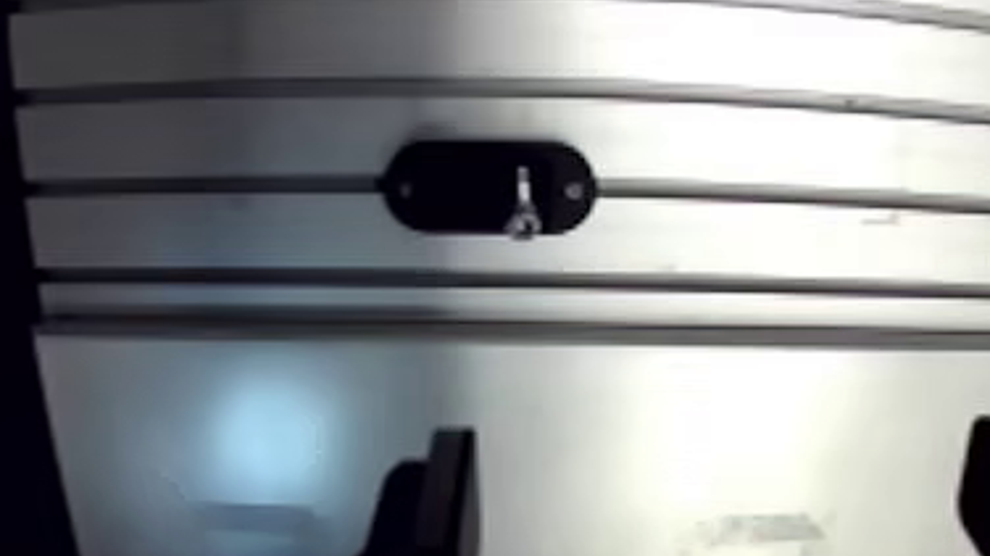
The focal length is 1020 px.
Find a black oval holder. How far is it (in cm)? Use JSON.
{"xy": [435, 185], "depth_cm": 49.0}
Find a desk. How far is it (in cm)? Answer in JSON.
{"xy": [754, 88], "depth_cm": 49.1}
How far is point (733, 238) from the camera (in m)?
0.518
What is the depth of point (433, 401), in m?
0.539
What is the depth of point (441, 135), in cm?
49.1
